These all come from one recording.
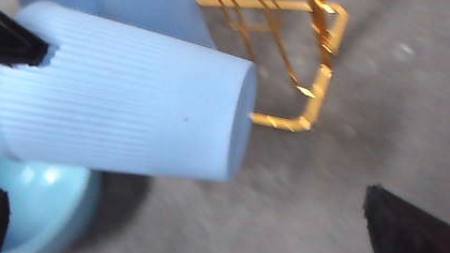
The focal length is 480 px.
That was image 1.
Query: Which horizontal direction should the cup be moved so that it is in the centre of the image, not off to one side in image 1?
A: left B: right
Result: B
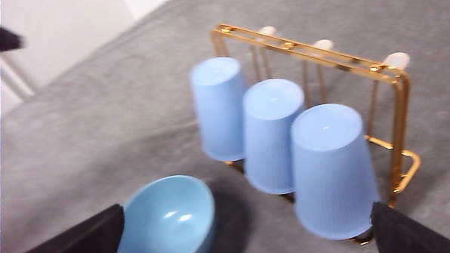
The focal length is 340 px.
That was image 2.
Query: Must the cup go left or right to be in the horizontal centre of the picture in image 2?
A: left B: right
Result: A
